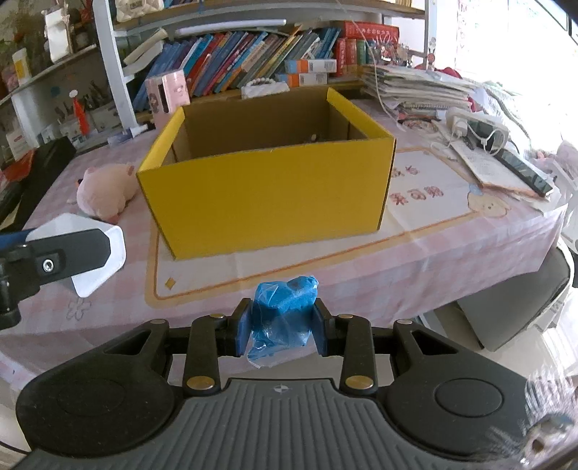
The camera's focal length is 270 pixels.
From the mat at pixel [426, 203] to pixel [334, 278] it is 19.3 cm.
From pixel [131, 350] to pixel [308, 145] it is 20.2 cm.
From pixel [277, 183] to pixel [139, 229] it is 21.5 cm.
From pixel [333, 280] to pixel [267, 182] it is 11.5 cm.
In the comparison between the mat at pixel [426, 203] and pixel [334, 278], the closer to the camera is pixel [334, 278].
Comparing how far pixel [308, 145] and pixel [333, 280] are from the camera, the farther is pixel [333, 280].
